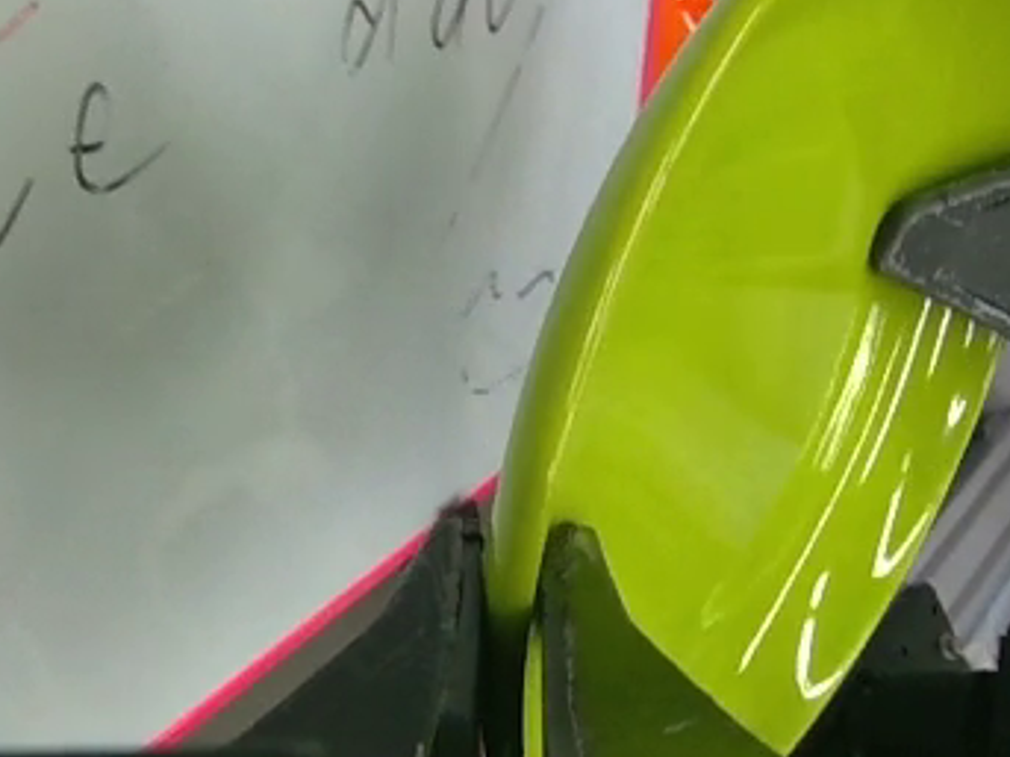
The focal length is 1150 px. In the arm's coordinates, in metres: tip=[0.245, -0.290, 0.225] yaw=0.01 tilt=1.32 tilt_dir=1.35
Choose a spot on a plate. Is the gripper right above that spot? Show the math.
Plate: at (784, 372)
Where the gripper would land: (70, 669)
Gap right in the picture ≈ 0.059 m
Gap up in the picture ≈ 0.039 m
Picture right, in the arm's axes = (cos(yaw), sin(yaw)) = (cos(0.01), sin(0.01)) = (1.000, 0.010)
Picture up, in the arm's axes = (-sin(yaw), cos(yaw)) = (-0.010, 1.000)
Move = gap right × picture right + gap up × picture up = 0.059 × (1.000, 0.010) + 0.039 × (-0.010, 1.000) = (0.059, 0.040) m
Target = tip + move = (0.245, -0.290) + (0.059, 0.040) = (0.304, -0.250) m
Length of the move = √(0.059² + 0.040²) = 0.071 m
Lined up (within 0.02 m)? 0.071 ≥ 0.02, so no
